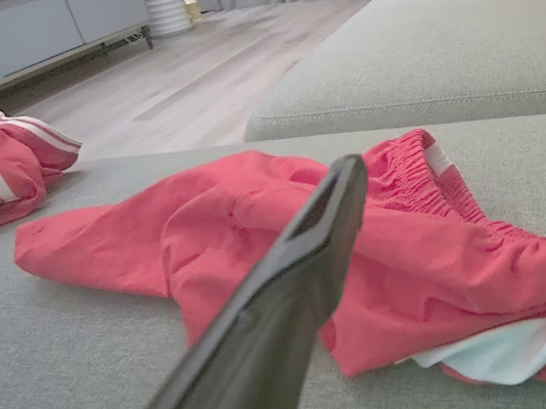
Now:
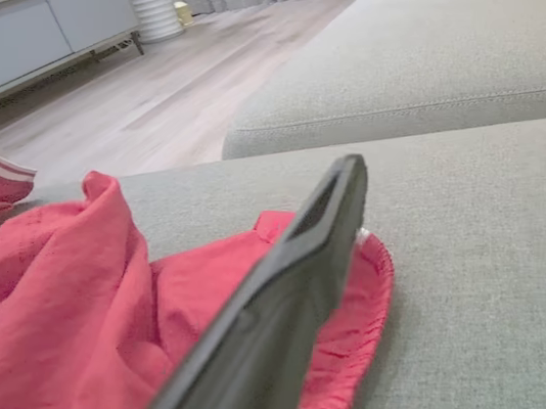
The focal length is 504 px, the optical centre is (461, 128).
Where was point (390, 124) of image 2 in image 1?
[403, 116]
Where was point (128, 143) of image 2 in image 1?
[140, 132]
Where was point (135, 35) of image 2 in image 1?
[145, 29]
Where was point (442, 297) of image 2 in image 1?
hidden
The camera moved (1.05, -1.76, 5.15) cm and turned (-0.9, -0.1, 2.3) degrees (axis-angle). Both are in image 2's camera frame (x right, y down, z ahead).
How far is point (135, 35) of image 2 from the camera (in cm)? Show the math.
Same point in image 1: (145, 29)
Lens distortion: small
Corrected for the turn = (145, 29) rotated by (0.9, 0.1, -2.3) degrees = (141, 34)
Disparity in x = 141 − 135 = 6 px, too small to triangulate
Depth ≈ 297.3 cm
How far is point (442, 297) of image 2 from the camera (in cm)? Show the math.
Same point in image 1: hidden, so can't triangulate
Depth ≈ 24.3 cm
